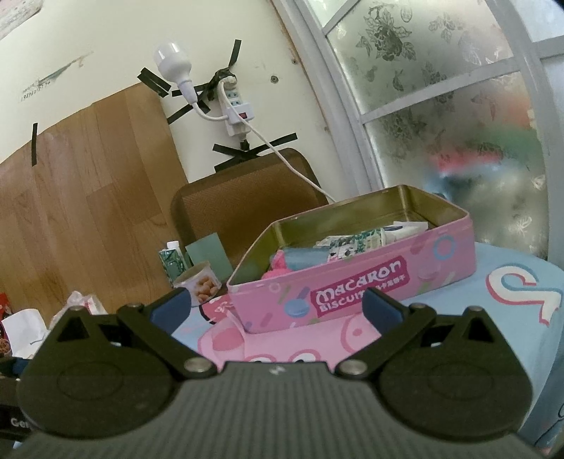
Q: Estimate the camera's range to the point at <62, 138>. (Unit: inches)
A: 18 in
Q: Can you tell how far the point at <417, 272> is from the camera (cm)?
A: 23 cm
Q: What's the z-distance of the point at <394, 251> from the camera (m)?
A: 0.23 m
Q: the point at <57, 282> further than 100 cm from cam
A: no
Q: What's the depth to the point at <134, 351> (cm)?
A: 6 cm
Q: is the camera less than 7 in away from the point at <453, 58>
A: no
